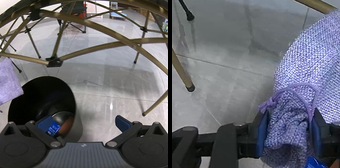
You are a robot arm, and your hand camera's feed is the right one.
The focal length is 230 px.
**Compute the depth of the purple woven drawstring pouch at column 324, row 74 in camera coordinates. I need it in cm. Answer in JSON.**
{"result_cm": 15}

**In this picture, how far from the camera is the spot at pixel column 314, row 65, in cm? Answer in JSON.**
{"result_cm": 15}

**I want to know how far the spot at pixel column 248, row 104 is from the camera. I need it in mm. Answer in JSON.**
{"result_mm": 581}

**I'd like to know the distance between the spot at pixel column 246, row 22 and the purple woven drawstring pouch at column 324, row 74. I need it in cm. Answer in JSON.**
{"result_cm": 61}

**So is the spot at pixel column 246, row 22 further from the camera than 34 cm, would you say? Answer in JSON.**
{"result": true}

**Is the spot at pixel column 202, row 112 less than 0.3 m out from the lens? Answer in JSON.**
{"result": false}

